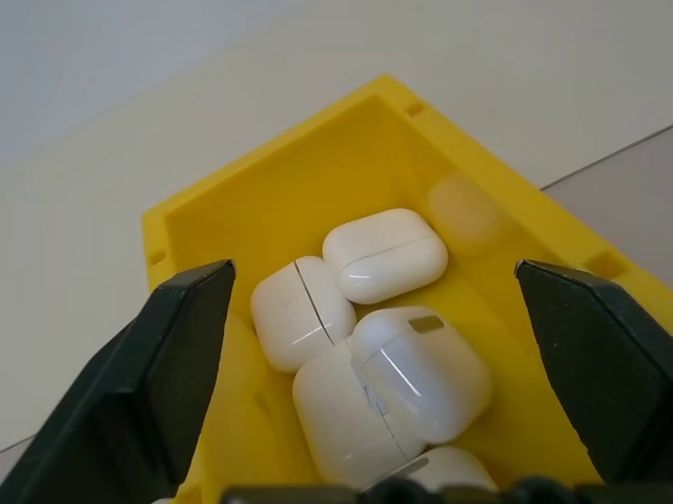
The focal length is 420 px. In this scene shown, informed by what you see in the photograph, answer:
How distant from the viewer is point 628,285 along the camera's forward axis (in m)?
0.087

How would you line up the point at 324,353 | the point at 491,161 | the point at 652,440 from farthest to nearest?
the point at 324,353 → the point at 491,161 → the point at 652,440

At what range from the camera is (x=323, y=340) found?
0.164m

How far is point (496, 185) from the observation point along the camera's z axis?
0.382ft

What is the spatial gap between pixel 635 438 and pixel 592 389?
11 millimetres

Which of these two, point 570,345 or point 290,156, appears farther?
point 290,156

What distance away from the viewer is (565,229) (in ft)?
0.332

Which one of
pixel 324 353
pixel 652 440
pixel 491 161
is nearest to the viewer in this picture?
pixel 652 440

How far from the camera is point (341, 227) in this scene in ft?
0.615

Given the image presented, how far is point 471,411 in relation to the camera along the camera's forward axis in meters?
0.134

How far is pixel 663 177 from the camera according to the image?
17.8cm

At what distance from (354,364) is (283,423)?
0.035 m

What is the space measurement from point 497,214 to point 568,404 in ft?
0.181

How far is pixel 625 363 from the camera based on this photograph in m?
0.064

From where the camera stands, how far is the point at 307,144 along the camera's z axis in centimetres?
17.2

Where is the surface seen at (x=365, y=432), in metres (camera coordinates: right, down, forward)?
(0.010, 0.059, 0.137)

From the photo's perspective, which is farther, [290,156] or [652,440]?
[290,156]

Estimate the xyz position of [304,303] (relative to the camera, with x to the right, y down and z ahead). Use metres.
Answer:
(-0.014, 0.021, 0.177)

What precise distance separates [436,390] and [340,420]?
35 mm

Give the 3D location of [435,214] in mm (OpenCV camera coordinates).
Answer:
(41, -16, 168)

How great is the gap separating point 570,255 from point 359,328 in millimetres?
82

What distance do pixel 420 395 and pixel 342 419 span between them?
0.029 m

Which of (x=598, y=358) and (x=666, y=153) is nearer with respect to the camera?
(x=598, y=358)
